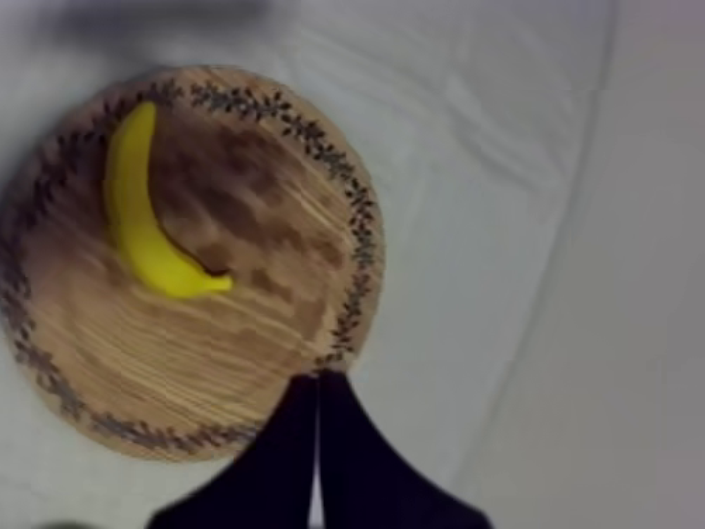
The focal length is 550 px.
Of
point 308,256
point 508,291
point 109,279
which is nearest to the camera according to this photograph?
point 109,279

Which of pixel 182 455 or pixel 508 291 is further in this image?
pixel 508 291

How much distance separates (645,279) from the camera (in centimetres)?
49.5

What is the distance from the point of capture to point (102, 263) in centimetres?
35.2

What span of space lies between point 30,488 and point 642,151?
0.661 meters

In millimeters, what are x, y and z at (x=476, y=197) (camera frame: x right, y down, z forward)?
(116, -63, 504)

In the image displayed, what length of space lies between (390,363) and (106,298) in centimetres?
25.9

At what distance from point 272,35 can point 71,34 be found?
148 millimetres

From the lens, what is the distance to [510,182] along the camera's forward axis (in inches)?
20.53

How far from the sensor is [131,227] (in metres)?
0.326

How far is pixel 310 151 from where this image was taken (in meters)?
0.407

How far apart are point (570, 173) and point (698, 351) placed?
237 mm

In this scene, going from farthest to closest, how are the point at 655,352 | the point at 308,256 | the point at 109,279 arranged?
the point at 655,352 > the point at 308,256 > the point at 109,279

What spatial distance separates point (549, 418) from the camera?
0.538 metres

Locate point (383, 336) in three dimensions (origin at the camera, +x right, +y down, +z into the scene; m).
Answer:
(0.028, 0.065, 0.486)

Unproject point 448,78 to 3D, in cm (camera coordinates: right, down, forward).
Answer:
(8.5, -16.5, 46.2)

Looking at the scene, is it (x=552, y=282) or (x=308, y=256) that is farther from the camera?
(x=552, y=282)

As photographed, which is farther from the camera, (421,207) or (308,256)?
(421,207)

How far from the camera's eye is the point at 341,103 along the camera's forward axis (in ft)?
1.372

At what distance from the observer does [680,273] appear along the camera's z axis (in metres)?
0.469

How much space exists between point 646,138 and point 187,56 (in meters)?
0.462

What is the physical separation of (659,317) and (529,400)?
167 millimetres

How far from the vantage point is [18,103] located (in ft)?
0.989
